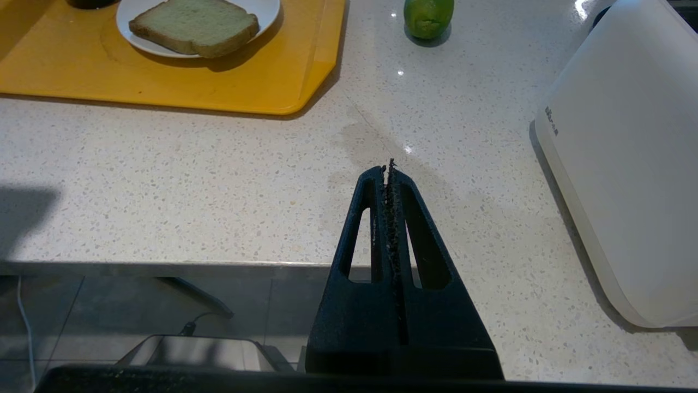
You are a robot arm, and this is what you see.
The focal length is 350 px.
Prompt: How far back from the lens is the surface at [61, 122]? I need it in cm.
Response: about 37.2 cm

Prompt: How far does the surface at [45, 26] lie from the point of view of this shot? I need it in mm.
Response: about 449 mm

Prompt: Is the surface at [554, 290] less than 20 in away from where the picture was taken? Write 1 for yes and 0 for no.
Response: 1

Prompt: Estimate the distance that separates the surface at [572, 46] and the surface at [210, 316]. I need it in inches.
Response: about 44.1 in

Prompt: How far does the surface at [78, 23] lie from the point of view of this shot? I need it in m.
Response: about 0.455 m

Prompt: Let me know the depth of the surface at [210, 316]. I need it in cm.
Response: about 109.7 cm

